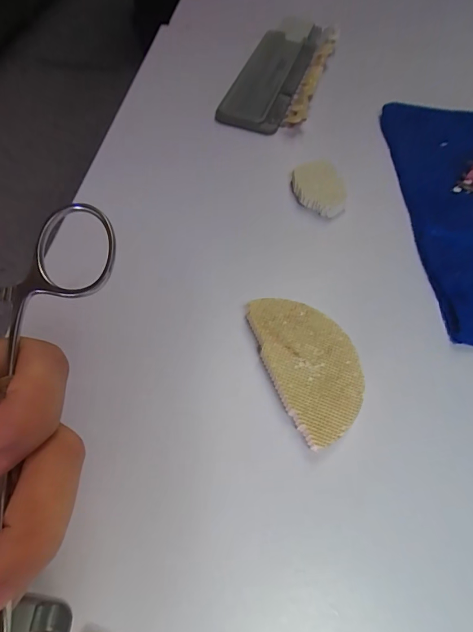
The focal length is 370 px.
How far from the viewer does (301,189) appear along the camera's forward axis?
243 mm

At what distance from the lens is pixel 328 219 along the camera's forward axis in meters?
0.242

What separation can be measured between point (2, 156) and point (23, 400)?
1.598 ft

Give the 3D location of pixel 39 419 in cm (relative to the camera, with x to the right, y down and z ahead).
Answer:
(-5.2, 2.7, 9.7)

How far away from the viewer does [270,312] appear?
0.618 feet

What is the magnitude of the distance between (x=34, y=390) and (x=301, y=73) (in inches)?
13.84

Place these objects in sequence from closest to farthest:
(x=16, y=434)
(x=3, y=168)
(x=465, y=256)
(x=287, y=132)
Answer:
(x=16, y=434)
(x=465, y=256)
(x=287, y=132)
(x=3, y=168)

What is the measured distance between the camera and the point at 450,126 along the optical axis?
29.1 centimetres

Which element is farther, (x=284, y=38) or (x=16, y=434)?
(x=284, y=38)

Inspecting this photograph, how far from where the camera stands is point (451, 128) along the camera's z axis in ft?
0.954

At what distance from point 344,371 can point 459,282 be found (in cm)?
9.5

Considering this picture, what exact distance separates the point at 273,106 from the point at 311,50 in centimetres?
10.7

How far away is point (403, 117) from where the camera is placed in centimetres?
29.2

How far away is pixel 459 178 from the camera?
263mm

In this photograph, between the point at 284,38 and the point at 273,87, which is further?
the point at 284,38

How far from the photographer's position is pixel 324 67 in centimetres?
33.1

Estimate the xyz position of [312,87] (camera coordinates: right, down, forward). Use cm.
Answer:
(6.4, -19.2, 31.1)

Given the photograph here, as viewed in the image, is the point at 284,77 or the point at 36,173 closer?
the point at 284,77

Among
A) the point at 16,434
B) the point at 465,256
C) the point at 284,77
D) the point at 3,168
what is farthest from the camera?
the point at 3,168

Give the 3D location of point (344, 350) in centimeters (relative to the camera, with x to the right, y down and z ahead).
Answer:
(5.3, 1.7, 18.0)

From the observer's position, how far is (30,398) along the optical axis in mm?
97

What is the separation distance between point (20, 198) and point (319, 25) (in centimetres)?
43.9

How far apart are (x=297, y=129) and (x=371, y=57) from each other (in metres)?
0.129
